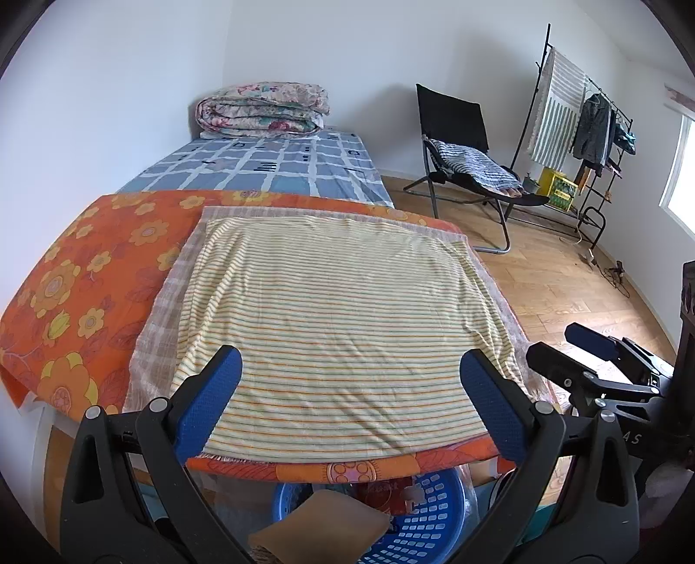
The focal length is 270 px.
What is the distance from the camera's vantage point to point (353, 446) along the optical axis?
0.820 feet

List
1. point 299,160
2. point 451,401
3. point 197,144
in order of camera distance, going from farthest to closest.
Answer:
point 197,144
point 299,160
point 451,401

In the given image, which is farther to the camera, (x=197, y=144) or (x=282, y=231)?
(x=197, y=144)

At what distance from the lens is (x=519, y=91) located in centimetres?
141.0

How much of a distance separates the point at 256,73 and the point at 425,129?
1.18 meters

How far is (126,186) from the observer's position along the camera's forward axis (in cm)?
68.4

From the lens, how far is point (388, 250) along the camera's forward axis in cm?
53.6

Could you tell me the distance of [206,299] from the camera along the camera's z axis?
35.6 centimetres

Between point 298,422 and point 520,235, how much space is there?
73.34 inches

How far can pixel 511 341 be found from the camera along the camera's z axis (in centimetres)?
41.5

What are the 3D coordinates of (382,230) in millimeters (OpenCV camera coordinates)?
(74, -97, 591)

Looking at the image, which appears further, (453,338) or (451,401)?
(453,338)

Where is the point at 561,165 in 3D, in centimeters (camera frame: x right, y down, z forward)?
(166.0, -83.9, 146.2)

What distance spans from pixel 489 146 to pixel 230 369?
2.27 meters

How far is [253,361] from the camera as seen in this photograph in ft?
0.99

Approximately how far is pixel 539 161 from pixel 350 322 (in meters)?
1.97

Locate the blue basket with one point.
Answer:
(428, 518)

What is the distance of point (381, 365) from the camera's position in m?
0.33

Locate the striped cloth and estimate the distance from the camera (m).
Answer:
[334,329], 0.366 m
